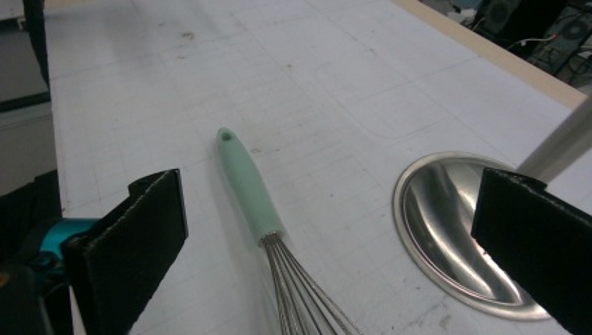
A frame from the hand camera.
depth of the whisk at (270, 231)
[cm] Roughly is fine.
20cm
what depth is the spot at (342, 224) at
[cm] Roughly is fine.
24cm
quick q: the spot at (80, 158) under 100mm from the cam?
no
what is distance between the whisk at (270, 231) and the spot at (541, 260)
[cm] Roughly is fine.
15cm
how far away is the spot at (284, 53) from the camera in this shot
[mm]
394mm
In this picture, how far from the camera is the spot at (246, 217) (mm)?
222mm
